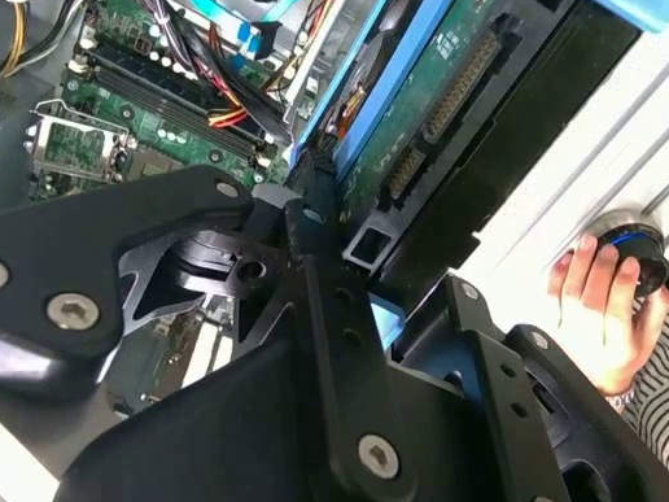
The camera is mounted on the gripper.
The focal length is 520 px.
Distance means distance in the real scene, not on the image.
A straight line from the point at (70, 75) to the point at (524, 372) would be 397 mm long.
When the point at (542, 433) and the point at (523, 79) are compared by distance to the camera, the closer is the point at (542, 433).
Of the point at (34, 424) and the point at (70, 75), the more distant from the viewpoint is the point at (70, 75).
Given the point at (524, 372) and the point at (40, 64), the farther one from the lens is the point at (40, 64).
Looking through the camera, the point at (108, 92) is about 384 mm away.
